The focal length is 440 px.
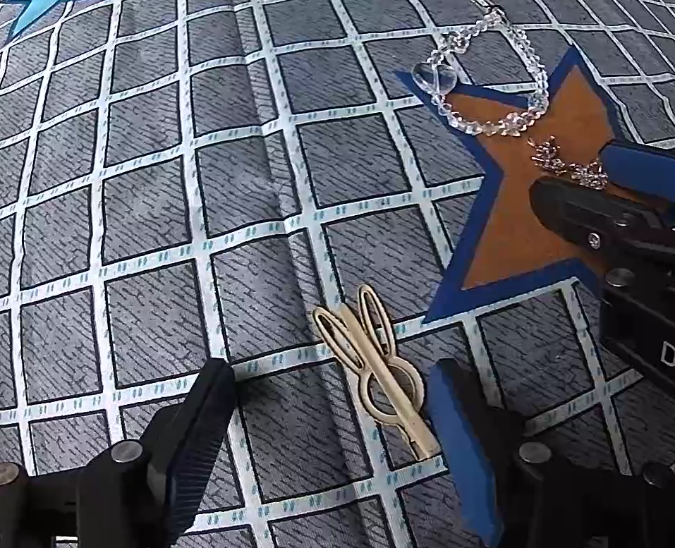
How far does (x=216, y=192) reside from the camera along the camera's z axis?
14.7 centimetres

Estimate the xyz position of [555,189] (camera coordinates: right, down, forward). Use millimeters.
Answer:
(73, -28, 131)

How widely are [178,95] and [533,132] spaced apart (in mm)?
148

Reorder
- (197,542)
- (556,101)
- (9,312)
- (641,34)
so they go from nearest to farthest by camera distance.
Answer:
1. (197,542)
2. (9,312)
3. (556,101)
4. (641,34)

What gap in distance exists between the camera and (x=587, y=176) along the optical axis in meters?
0.151

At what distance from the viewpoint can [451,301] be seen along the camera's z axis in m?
0.134

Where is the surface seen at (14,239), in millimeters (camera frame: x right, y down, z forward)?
(-130, -12, 139)

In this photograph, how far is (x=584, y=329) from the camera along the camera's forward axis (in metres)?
0.131

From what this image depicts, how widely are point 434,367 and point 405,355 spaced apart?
11 mm

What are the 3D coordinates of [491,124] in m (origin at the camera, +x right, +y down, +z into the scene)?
(0.061, -0.058, 0.156)

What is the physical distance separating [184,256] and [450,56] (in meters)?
0.142

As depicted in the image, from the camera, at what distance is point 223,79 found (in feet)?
0.540

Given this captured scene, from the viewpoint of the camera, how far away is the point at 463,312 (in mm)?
133

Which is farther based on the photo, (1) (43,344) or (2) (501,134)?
(2) (501,134)

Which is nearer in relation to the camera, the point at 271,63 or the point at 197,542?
the point at 197,542

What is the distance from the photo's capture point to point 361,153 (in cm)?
15.3

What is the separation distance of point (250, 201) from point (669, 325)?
12.8 cm

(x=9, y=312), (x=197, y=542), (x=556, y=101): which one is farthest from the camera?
(x=556, y=101)

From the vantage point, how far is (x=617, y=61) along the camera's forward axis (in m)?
0.180

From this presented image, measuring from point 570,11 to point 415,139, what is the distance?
0.502ft

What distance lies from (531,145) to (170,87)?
0.152 m

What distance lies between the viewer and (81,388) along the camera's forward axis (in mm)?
122

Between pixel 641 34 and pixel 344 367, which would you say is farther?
pixel 641 34
